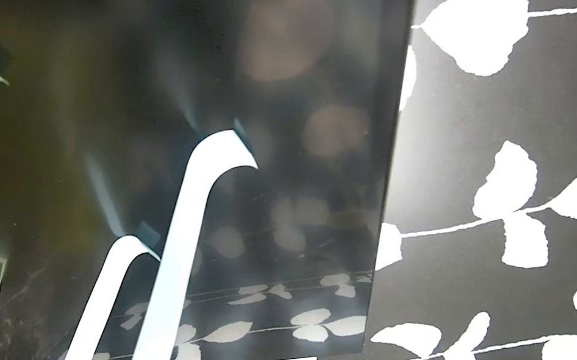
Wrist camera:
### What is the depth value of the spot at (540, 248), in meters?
0.589 m, roughly.

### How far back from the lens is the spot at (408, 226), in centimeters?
Estimated at 56.4 cm.

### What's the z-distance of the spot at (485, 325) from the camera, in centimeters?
63.2 cm, roughly.

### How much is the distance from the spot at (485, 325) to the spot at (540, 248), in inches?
I get 4.8 in.

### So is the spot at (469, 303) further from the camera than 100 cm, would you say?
No.

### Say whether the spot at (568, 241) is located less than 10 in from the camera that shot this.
No.

